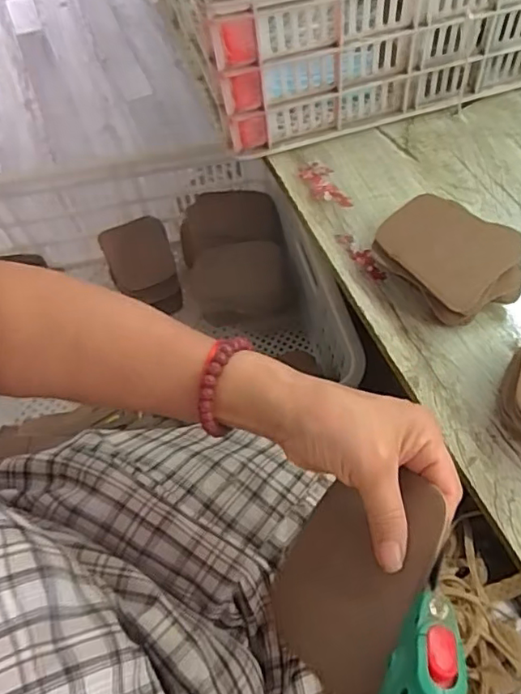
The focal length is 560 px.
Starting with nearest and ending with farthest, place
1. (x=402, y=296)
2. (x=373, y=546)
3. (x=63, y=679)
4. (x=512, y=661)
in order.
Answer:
(x=63, y=679), (x=373, y=546), (x=512, y=661), (x=402, y=296)

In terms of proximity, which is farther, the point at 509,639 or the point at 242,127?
the point at 242,127

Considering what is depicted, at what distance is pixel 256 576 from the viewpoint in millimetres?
427

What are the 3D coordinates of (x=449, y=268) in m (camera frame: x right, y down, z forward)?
(0.167, -0.071, 0.454)

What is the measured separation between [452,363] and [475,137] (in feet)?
0.984

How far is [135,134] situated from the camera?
5.202 feet

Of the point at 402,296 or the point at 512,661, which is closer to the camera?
the point at 512,661

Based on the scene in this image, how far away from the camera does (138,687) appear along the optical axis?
0.881ft

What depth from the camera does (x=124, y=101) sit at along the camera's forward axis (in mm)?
1614

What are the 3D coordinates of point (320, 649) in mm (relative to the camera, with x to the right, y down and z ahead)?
(37, 157, 308)

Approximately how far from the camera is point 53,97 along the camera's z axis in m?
1.738

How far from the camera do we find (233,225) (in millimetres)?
884

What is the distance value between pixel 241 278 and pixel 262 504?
467mm

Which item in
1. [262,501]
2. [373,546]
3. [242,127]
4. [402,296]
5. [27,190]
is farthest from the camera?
[27,190]

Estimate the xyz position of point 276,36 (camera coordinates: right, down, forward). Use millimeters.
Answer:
(20, -283, 485)

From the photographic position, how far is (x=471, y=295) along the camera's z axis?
448 mm

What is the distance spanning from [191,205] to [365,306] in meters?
0.505

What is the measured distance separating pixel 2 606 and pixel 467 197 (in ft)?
1.686

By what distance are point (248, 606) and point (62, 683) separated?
0.220 m

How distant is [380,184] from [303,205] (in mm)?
87

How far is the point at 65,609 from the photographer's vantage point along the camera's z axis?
0.837 feet

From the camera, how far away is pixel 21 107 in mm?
1670
